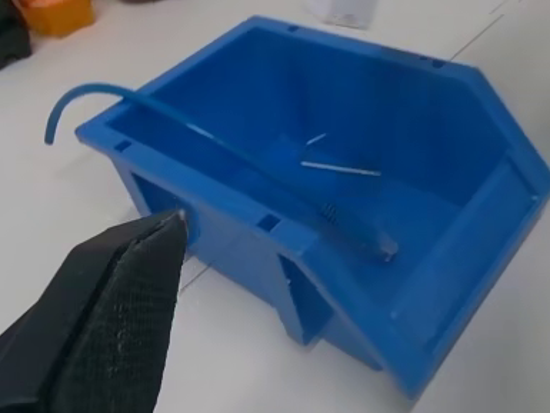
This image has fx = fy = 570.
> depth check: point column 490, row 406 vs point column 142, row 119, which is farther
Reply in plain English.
Checking point column 490, row 406 against point column 142, row 119, the farther from the camera turns out to be point column 142, row 119.
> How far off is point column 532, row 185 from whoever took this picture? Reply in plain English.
The camera sees point column 532, row 185 at a depth of 23.5 centimetres.
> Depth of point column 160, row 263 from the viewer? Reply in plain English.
The distance from the camera to point column 160, row 263 comes out to 9.3 centimetres.
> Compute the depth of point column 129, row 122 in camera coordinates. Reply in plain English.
The camera sees point column 129, row 122 at a depth of 27.6 centimetres.
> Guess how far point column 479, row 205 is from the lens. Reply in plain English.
From the viewpoint of this photo, point column 479, row 205 is 22.3 centimetres away.
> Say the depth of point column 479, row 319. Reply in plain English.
From the lens, point column 479, row 319 is about 23.7 centimetres away.
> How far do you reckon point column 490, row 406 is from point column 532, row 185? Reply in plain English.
The distance from point column 490, row 406 to point column 532, row 185 is 9.4 centimetres.
